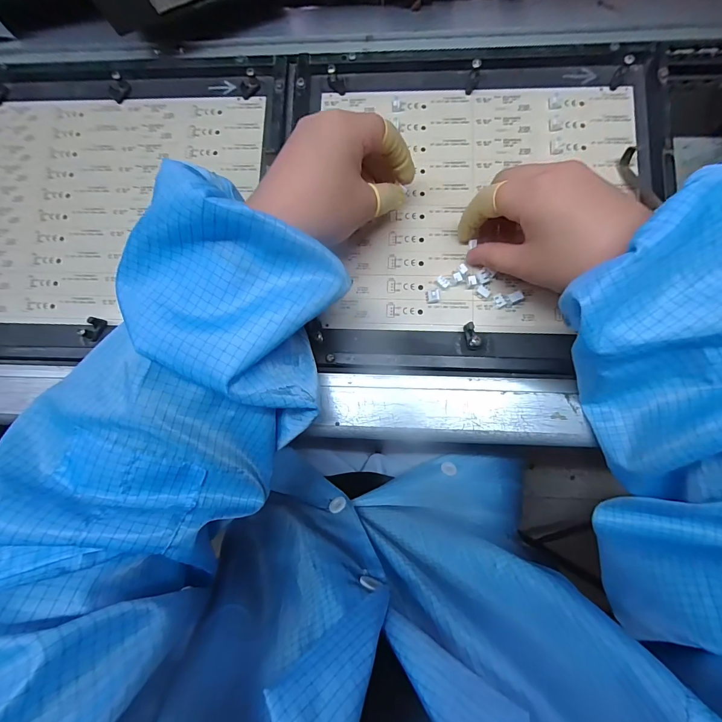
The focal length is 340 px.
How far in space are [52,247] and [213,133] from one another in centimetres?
17.0

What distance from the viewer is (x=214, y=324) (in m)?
0.182

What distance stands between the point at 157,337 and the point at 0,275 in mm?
244

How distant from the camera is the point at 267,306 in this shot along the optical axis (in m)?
0.183

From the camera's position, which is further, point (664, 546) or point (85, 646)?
point (664, 546)

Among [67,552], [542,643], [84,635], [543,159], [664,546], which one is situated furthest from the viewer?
[543,159]

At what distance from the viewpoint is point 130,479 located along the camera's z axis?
8.03 inches

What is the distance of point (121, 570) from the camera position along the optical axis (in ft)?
0.591

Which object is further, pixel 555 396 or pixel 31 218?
pixel 31 218

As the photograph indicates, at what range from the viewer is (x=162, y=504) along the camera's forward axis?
214mm

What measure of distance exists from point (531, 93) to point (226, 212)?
0.939 feet

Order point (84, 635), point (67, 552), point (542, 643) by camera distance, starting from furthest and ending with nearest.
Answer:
point (542, 643) > point (67, 552) > point (84, 635)

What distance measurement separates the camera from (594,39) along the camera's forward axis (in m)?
0.279

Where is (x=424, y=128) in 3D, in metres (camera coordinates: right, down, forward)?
(0.054, -0.197, 0.292)

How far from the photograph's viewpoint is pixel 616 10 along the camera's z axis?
0.279 metres

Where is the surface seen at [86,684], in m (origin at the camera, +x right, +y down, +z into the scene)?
(-0.112, 0.132, 0.140)

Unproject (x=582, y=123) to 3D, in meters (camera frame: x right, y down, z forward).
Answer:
(0.182, -0.196, 0.283)

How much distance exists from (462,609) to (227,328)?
242 mm

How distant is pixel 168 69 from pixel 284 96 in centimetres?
11.4

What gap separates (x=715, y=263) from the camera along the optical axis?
17.0cm

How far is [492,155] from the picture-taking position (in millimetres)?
286

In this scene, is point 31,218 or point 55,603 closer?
point 55,603

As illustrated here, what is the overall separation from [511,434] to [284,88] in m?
0.338
